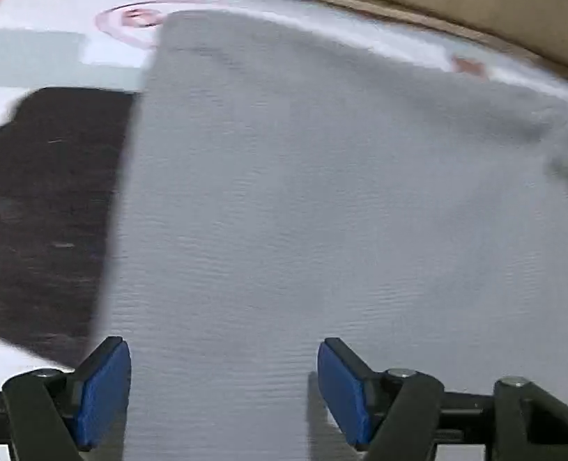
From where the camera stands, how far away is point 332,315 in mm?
215

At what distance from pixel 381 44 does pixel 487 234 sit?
7.90 inches

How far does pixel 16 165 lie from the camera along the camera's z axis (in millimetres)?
225

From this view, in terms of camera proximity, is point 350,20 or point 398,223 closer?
point 398,223

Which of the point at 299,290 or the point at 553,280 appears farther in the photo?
the point at 553,280

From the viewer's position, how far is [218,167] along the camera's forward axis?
9.61 inches

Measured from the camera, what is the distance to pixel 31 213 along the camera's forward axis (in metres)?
0.213

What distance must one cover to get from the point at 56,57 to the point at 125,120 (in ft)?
0.231

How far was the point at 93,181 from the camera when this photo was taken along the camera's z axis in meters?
0.234

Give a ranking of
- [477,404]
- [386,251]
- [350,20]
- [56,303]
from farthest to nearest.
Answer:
[350,20], [386,251], [56,303], [477,404]

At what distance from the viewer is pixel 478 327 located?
236 millimetres

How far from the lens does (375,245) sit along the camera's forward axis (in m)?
0.244

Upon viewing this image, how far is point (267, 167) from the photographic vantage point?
251 mm

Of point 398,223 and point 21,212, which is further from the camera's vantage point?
point 398,223

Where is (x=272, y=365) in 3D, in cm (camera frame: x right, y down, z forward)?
(-0.4, 5.1, 19.3)

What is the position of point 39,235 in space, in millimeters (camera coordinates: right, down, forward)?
(-106, 2, 208)

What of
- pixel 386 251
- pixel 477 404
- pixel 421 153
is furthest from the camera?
pixel 421 153

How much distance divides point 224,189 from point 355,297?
0.251ft

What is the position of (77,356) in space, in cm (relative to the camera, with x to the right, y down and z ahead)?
(-7.8, 4.9, 18.3)

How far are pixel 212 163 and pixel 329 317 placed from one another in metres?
0.091

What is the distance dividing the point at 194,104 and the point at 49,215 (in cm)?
9.6

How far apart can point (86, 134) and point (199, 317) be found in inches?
4.73

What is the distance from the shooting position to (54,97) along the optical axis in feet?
0.852
